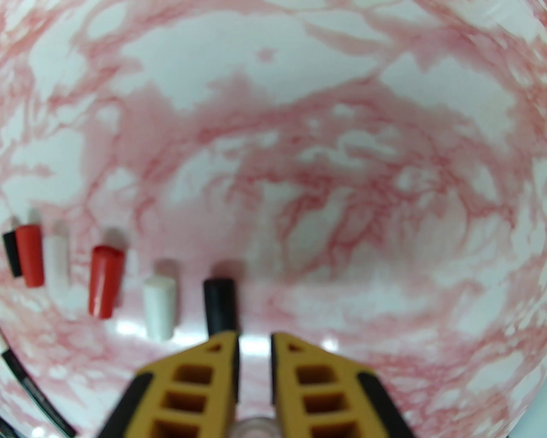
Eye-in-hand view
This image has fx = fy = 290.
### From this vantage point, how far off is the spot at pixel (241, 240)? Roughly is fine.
13 centimeters

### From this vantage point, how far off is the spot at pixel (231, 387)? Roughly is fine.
6 centimeters

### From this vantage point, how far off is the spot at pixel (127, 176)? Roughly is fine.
13 centimeters

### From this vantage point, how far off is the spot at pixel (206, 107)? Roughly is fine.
13 centimeters

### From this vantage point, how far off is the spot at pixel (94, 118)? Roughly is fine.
13 centimeters

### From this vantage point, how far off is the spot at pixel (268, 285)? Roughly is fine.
13 centimeters

